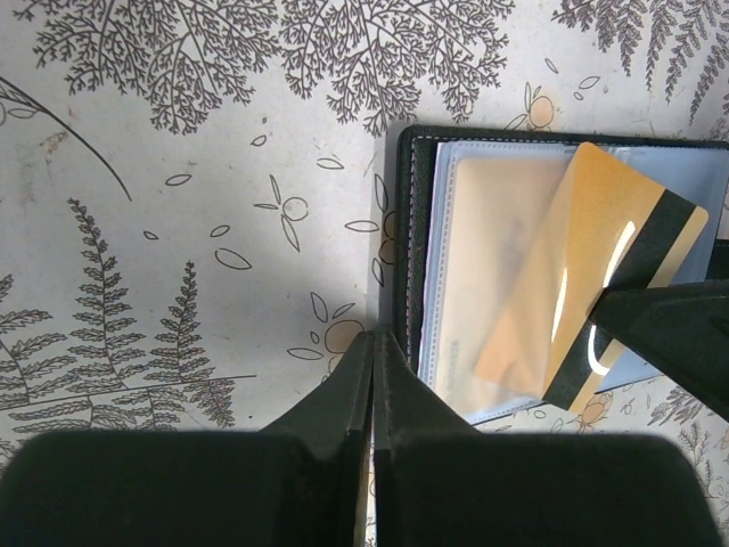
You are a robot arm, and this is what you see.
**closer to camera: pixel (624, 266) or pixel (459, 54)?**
pixel (459, 54)

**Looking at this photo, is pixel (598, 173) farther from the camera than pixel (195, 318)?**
yes

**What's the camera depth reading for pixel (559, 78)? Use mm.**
154 mm

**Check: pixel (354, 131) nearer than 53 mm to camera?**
no

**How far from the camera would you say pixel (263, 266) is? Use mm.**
131 mm

